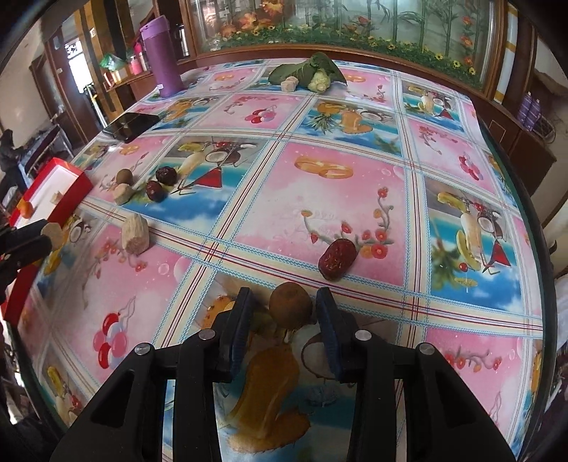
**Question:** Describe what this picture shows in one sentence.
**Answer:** A black gripper reaches over a table with a colourful patterned tablecloth, with a small round brown item between its fingers and other small items scattered around.

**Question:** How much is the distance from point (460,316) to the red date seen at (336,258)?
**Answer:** 10.6 cm

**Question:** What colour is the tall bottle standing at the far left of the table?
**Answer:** The tall bottle is purple.

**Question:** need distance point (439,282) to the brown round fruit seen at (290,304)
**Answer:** 11.0 cm

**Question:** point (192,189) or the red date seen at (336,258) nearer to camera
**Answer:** the red date seen at (336,258)

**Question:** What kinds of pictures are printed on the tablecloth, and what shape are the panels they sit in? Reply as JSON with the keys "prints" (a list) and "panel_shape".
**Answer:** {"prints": ["fruit", "drinks glasses"], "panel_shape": "rectangular"}

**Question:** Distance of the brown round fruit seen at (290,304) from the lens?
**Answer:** 11.0 cm

